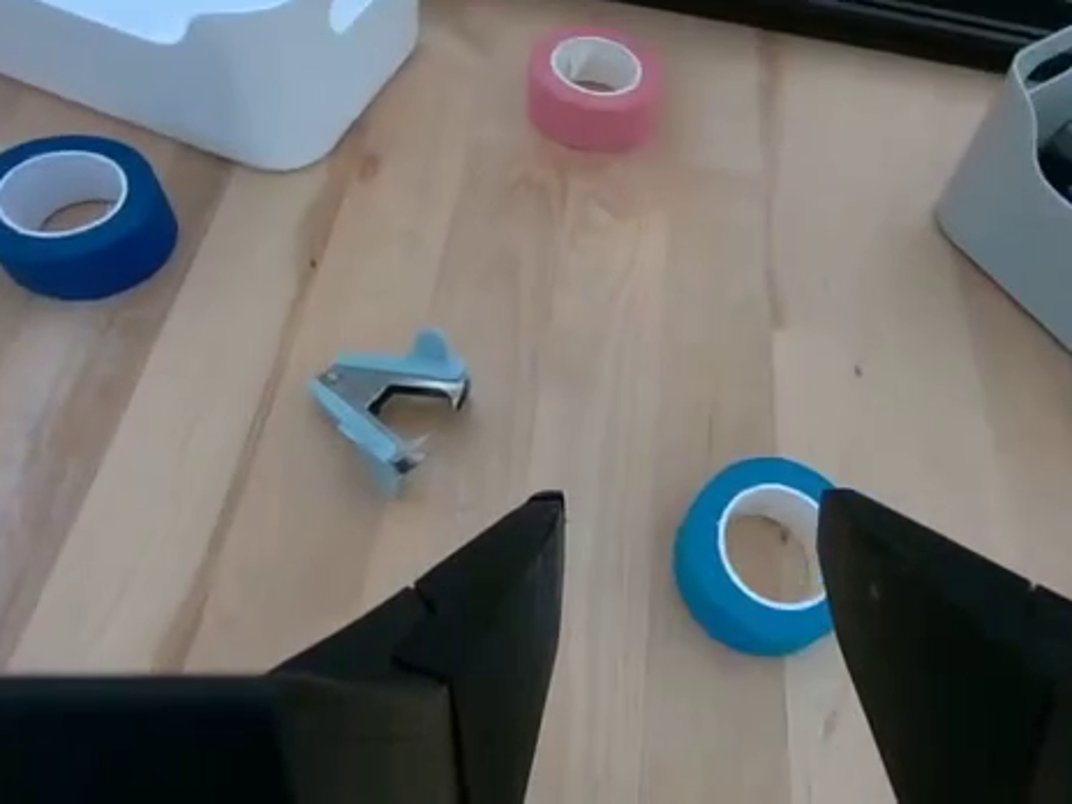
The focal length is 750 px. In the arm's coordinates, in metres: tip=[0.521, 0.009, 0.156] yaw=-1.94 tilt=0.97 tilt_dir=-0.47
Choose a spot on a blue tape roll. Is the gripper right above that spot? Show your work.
Blue tape roll: at (761, 548)
Spot straight below the gripper: (584, 722)
Gap right in the image ≈ 0.062 m
Gap up in the image ≈ 0.059 m
Image right, in the arm's axes = (cos(yaw), sin(yaw)) = (cos(-1.94), sin(-1.94)) = (-0.361, -0.933)
Image up, in the arm's axes = (-sin(yaw), cos(yaw)) = (0.933, -0.361)
Move = gap right × image right + gap up × image up = 0.062 × (-0.361, -0.933) + 0.059 × (0.933, -0.361) = (0.033, -0.079) m
Target = tip + move = (0.521, 0.009) + (0.033, -0.079) = (0.554, -0.070) m
Distance to move = √(0.033² + (-0.079)²) = 0.086 m
Lined up (within 0.02 m)? 0.086 ≥ 0.02, so no
